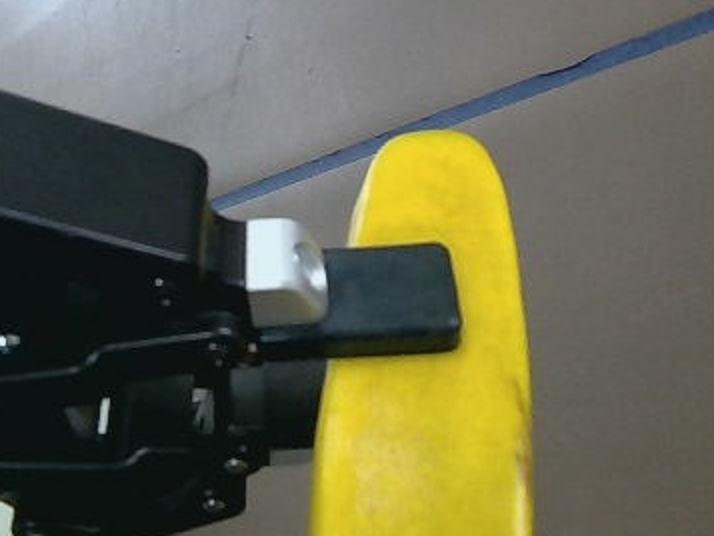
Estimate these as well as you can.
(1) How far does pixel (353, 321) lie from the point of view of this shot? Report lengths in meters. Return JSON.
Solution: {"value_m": 0.158}
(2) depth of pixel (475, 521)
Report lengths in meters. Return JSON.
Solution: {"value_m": 0.140}
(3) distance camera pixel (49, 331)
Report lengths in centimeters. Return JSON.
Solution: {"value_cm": 16.7}
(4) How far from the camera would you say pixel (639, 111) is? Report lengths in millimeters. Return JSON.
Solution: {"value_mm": 411}
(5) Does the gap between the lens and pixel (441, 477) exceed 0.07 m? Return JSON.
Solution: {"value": true}
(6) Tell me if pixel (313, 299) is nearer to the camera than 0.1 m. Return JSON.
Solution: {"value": false}
